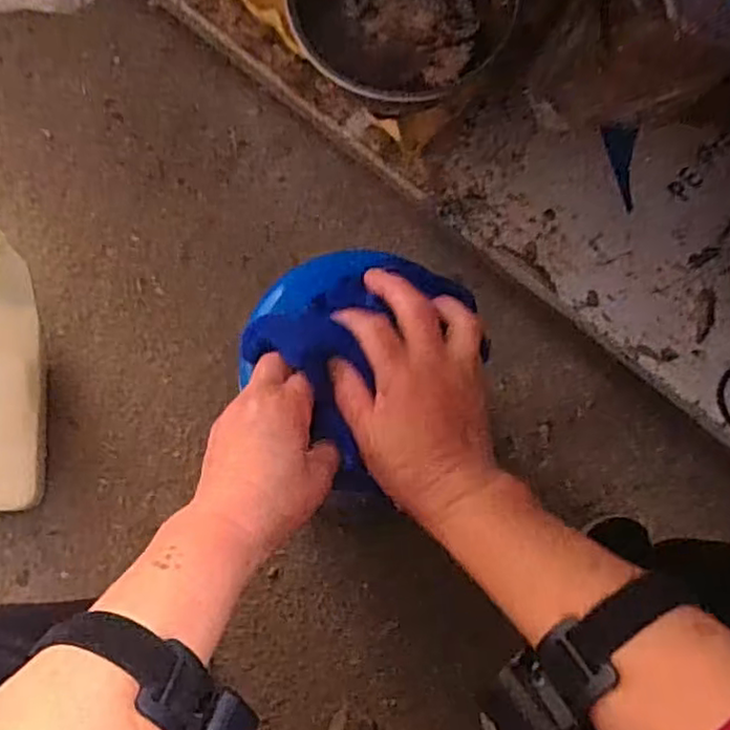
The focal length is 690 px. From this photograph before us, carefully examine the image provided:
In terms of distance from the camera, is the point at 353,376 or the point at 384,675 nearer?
the point at 353,376

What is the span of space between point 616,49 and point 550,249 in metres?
0.17

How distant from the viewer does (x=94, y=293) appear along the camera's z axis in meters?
0.70

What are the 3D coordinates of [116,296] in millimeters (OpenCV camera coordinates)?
(-254, -69, 702)

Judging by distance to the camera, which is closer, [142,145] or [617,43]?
[617,43]

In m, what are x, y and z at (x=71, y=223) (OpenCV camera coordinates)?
(-0.301, -0.143, 0.709)

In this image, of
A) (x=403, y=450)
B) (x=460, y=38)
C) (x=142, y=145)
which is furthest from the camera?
(x=142, y=145)

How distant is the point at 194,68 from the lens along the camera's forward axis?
749 mm

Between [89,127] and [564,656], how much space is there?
2.248 feet

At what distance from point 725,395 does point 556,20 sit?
1.157 ft

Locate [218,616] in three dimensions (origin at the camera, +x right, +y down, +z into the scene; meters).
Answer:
(-0.069, 0.119, 0.315)

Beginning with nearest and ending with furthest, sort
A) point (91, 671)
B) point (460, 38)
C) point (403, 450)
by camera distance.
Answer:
point (91, 671), point (403, 450), point (460, 38)

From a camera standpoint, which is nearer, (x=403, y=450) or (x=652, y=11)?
(x=403, y=450)

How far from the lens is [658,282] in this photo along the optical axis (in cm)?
64.1

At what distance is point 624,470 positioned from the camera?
0.68 metres

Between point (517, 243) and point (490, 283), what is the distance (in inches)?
3.41

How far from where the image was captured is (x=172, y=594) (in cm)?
30.4

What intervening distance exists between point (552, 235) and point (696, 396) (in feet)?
0.62

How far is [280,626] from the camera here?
2.121 ft

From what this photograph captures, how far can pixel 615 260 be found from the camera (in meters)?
0.65

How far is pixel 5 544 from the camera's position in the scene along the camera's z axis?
0.64 metres

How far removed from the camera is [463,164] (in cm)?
65.2

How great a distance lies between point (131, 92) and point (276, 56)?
18.0 centimetres
